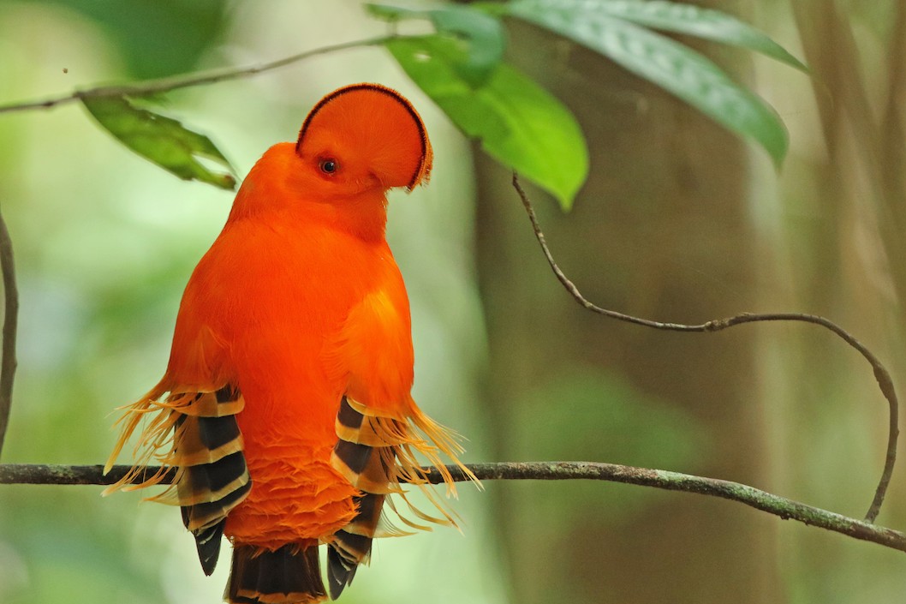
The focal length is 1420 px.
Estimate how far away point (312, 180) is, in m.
0.752
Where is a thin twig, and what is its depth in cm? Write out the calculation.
Location: (738, 320)
Opposite edges: (513, 182), (898, 426)
Span in pixels = sqrt((898 - 513)^2 + (426 - 182)^2) = 456 px
Real span ≈ 24.5 cm
Distance from the camera = focal length * real span / span in pixels = 1420 * 24.5 / 456 = 76.3 cm
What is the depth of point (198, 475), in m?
0.705
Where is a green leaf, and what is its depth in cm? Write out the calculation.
Location: (500, 115)
Opposite edges: (394, 39), (585, 176)
Span in pixels = sqrt((585 - 394)^2 + (176 - 39)^2) = 235 px
Real span ≈ 11.5 cm
Distance from the camera = focal length * real span / span in pixels = 1420 * 11.5 / 235 = 69.5 cm
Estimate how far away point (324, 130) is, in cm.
73.5
